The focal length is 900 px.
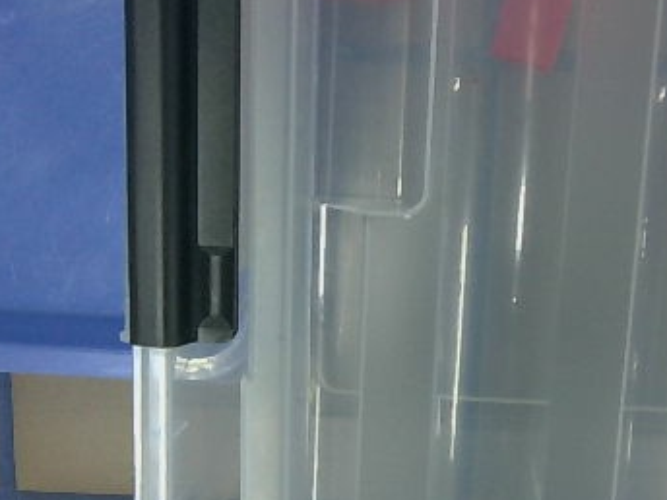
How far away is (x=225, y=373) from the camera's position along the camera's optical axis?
301 millimetres

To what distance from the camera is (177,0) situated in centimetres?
27.1

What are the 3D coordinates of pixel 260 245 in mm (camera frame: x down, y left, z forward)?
(-1, 22, 285)

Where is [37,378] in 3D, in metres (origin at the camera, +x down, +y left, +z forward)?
(0.067, 0.152, 0.478)

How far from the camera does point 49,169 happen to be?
1.516 feet

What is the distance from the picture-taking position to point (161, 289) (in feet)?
0.931

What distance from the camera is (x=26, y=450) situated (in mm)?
484

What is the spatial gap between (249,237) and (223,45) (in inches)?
2.27

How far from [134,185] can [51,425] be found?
9.67 inches

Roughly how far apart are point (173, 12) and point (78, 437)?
0.924 feet

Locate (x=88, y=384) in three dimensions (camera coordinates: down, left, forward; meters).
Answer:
(0.070, 0.126, 0.476)

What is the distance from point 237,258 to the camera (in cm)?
28.9

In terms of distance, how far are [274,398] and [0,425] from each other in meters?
0.246

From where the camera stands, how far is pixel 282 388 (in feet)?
0.966

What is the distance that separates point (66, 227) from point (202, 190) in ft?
0.669

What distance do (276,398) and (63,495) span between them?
24.3 cm

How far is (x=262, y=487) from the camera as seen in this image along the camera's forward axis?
0.294 meters

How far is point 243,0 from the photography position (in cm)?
27.4
